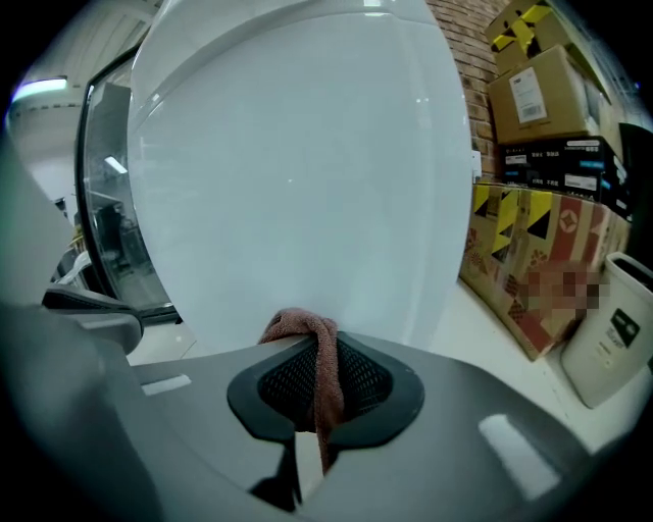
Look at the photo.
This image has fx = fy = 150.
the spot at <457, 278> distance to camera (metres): 0.43
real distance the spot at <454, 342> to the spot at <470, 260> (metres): 0.26
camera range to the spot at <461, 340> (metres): 0.26
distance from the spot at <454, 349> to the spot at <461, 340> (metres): 0.03
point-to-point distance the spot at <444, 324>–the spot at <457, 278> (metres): 0.22
